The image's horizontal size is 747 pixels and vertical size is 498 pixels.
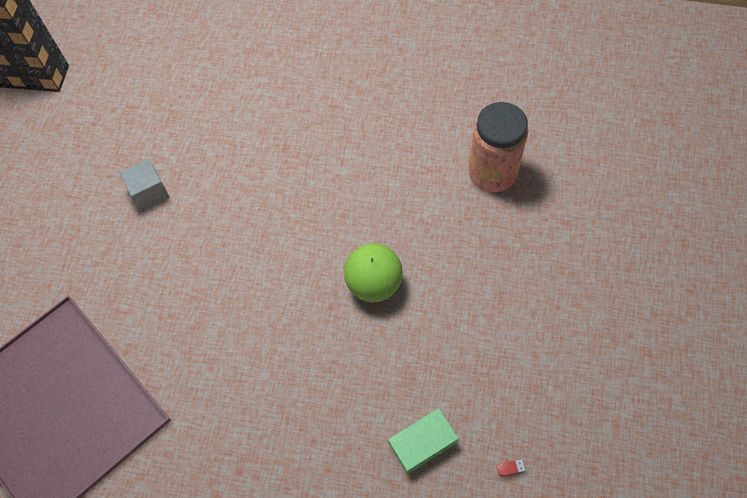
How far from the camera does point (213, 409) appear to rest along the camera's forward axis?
3.331 feet

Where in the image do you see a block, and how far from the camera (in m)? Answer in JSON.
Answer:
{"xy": [422, 440], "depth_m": 0.963}

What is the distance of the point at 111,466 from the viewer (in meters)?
0.978

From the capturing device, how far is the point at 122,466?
0.988 metres

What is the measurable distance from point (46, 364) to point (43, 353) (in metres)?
0.017

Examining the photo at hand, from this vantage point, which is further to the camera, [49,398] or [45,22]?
[45,22]

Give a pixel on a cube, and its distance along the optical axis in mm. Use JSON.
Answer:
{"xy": [144, 184], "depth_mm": 1113}

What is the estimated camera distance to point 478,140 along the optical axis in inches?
41.20

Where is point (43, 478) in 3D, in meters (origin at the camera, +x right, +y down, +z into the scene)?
(-0.419, 0.291, 0.982)

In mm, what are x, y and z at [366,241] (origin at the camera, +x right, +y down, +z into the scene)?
(-9, -11, 1113)

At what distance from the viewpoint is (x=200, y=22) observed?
1301mm

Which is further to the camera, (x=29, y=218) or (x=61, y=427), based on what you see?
(x=29, y=218)

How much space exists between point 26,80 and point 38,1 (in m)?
0.193

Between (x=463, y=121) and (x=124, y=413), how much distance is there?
647 mm

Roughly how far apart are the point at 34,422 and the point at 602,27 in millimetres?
1038

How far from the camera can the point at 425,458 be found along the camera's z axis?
0.954 m

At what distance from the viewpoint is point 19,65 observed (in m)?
1.196

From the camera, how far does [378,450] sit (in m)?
0.985

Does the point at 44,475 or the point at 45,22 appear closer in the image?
the point at 44,475
